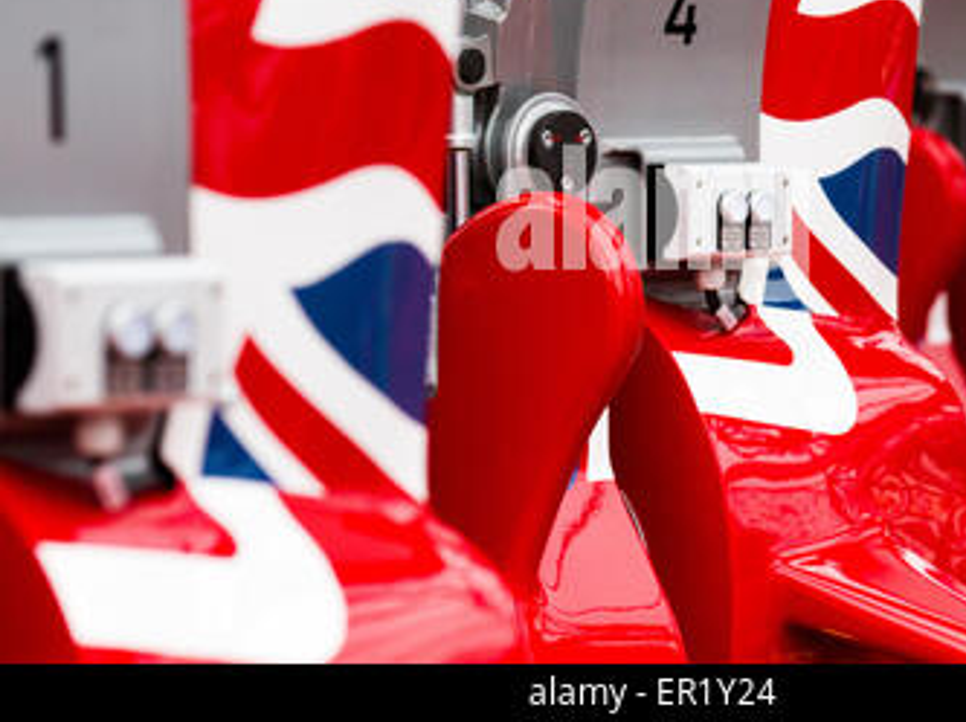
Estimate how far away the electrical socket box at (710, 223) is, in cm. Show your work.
Edges: (649, 216), (791, 216)
True size ≈ 6.2 cm
Apparent size = 791 − 649 = 142 px
Focal length ≈ 8700 px
Distance from the camera = focal length × true size / apparent size = 8700 × 6.2 / 142 = 379.9 cm
